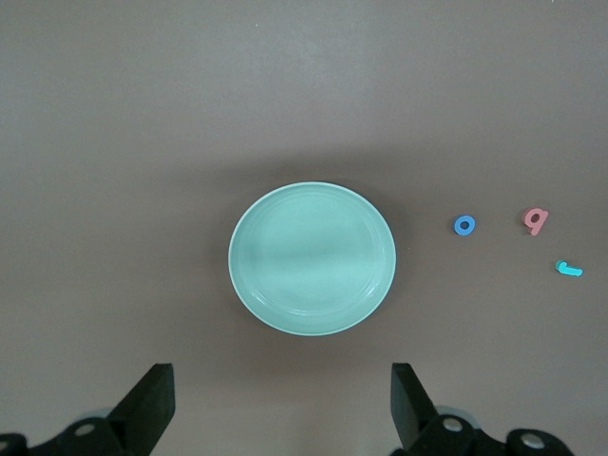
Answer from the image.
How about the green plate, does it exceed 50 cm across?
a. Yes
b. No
b
